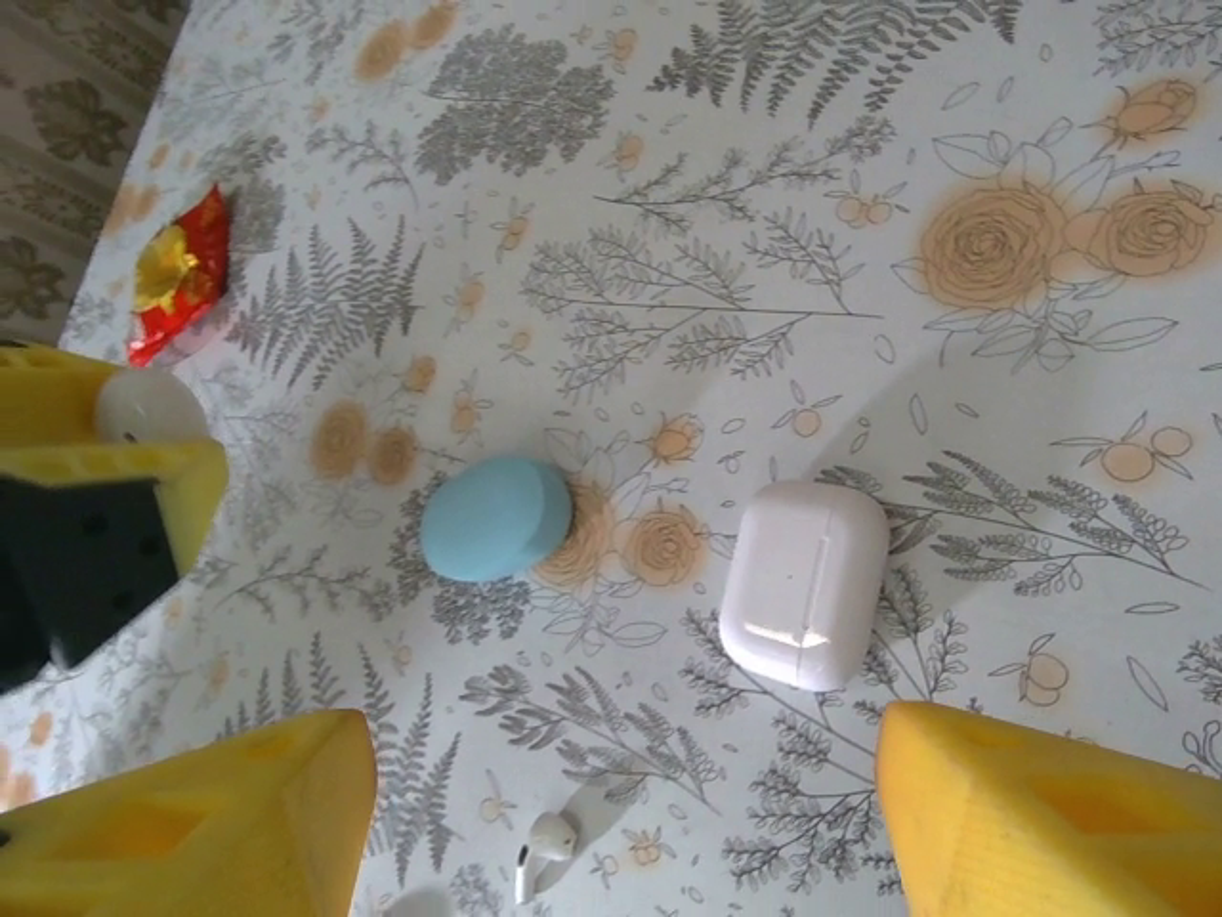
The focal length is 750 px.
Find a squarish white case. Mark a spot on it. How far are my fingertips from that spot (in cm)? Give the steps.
Where the fingertips would meet: pixel (626, 742), depth ~ 9.3 cm
Squarish white case: pixel (806, 583), depth ~ 21.2 cm
Ahead = object depth - fingertip depth = 21.2 - 9.3 = 11.9 cm
Right of the fingertips ~ 5.3 cm
Down from the fingertips ~ 0.0 cm
Straight-line distance = sqrt(ahead**2 + right**2 + down**2) = sqrt(11.9**2 + 5.3**2 + 0.0**2) = 13.0 cm
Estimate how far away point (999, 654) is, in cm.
20.2
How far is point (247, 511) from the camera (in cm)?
38.8
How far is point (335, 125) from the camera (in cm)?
43.9
